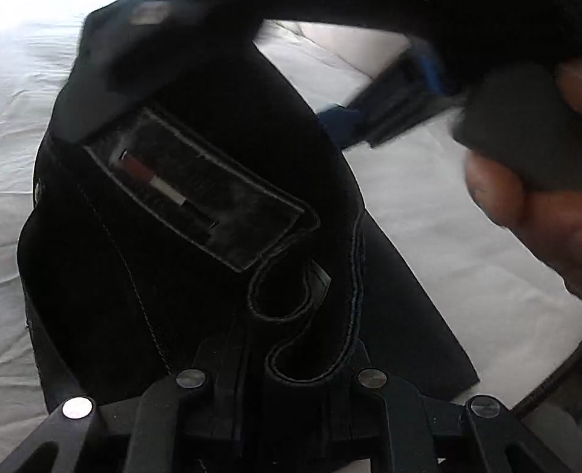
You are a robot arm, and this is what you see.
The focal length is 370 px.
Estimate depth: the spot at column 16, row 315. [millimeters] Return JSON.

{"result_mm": 214}

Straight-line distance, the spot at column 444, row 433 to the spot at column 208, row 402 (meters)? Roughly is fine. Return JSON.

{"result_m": 0.05}

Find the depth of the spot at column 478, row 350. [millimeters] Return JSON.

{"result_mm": 397}

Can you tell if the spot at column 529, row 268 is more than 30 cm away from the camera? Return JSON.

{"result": true}

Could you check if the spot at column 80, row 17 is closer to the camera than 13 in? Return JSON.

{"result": false}

